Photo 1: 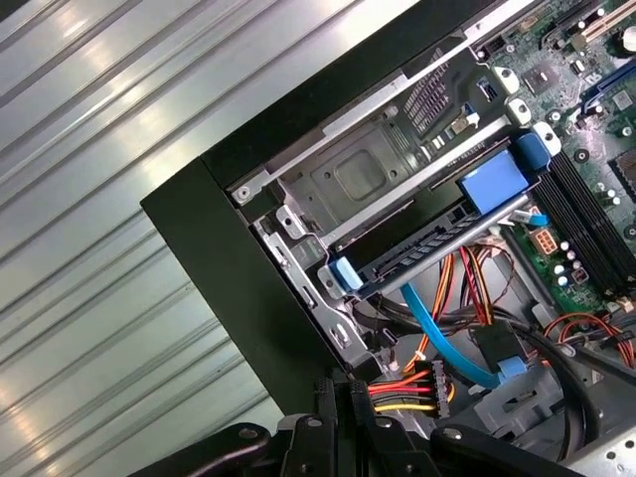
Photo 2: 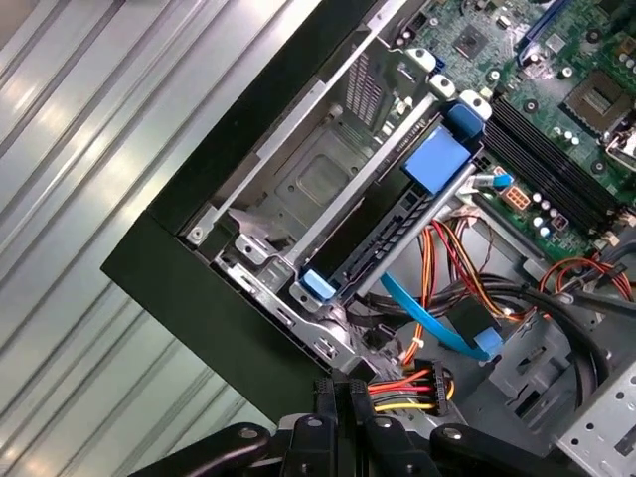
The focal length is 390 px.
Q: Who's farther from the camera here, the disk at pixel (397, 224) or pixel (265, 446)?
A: It's the disk at pixel (397, 224).
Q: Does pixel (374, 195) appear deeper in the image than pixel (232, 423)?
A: No
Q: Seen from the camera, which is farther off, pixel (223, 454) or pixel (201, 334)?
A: Pixel (201, 334) is the farther one.
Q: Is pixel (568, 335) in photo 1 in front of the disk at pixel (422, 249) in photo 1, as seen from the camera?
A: No
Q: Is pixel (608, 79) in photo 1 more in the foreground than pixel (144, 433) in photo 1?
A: Yes
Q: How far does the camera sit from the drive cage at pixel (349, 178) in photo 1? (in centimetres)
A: It's about 34.3 cm away.
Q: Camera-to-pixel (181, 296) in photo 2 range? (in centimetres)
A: Approximately 17.9 cm.
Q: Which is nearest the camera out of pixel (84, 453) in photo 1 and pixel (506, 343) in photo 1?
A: It's pixel (506, 343) in photo 1.
